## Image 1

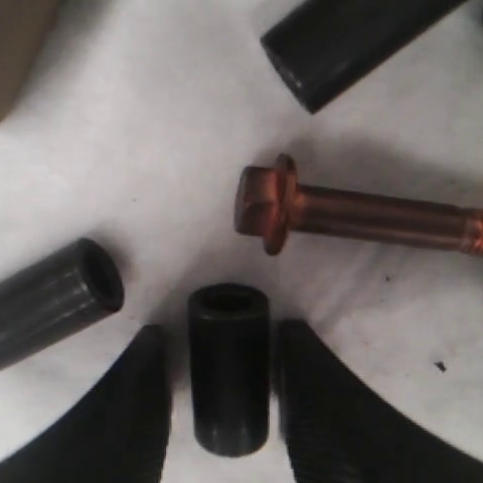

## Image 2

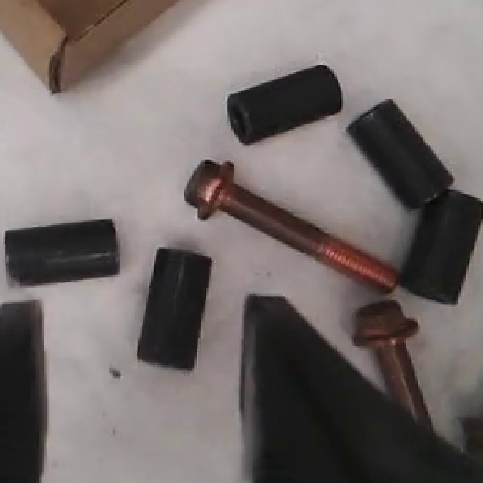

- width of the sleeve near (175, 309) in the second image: 0.02 metres.
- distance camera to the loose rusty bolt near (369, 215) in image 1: 0.10 metres.
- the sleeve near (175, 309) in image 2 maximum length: 0.03 metres.
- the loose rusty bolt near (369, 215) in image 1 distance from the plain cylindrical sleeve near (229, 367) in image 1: 0.04 metres.
